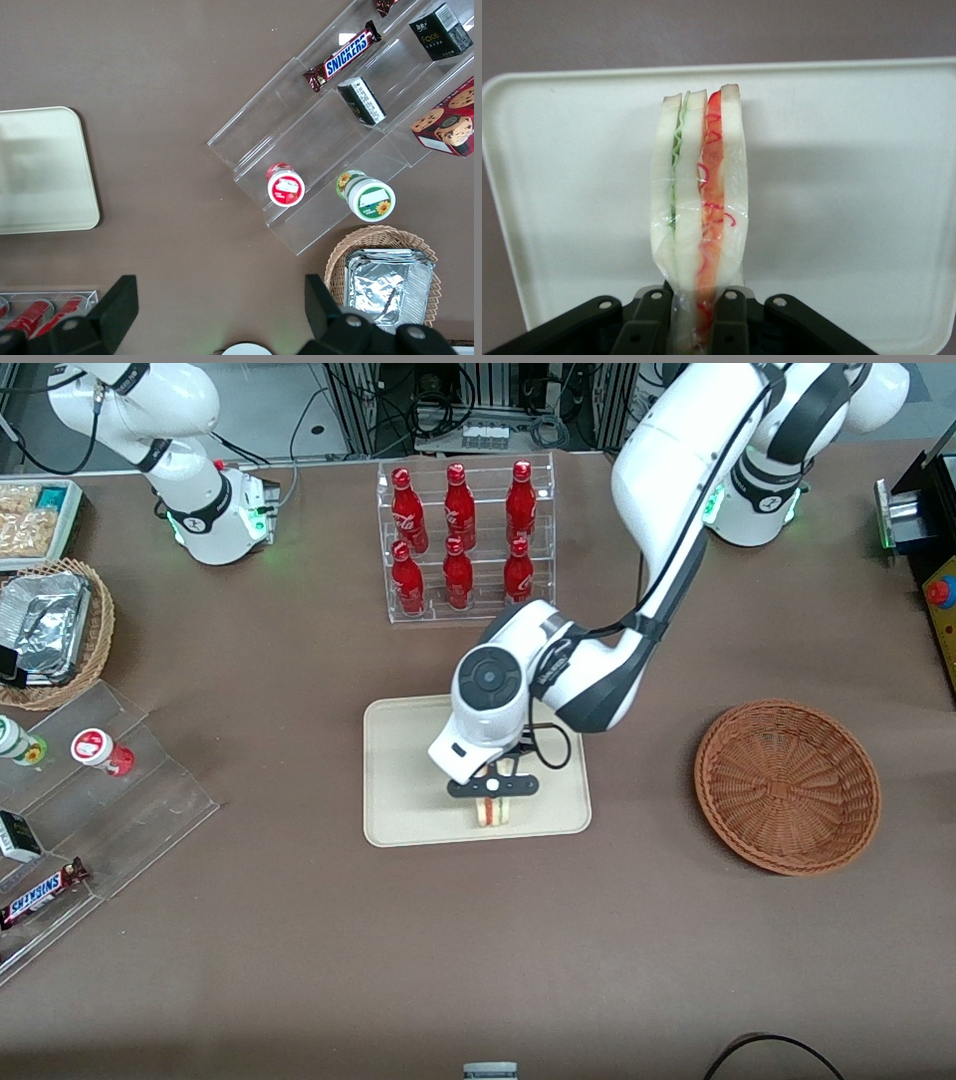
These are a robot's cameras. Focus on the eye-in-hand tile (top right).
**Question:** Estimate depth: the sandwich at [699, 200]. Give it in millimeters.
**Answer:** 138

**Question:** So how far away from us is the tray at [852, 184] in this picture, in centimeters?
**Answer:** 23.2

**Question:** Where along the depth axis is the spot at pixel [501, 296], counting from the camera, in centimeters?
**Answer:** 25.6

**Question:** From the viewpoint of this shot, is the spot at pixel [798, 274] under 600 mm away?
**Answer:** Yes.

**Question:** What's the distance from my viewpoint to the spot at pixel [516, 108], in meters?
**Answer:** 0.215

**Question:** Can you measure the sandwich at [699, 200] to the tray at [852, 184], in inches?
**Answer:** 5.9

